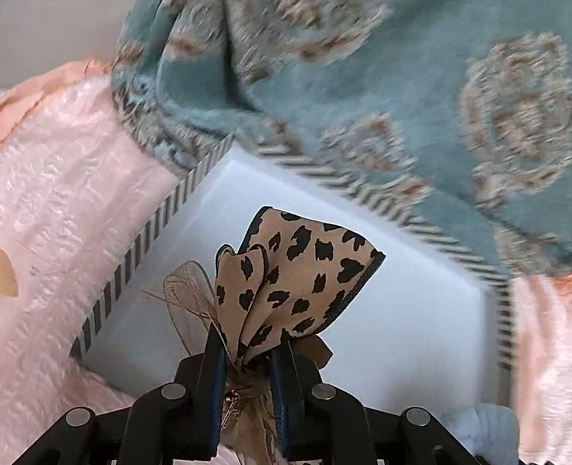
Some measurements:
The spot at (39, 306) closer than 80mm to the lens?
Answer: No
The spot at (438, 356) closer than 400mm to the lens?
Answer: Yes
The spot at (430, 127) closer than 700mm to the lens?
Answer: Yes
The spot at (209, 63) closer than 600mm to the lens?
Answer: Yes
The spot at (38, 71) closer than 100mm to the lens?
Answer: No
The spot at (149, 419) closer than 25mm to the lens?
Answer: No
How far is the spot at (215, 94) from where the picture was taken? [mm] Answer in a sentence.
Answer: The z-distance from the camera to the spot at (215, 94) is 300mm.
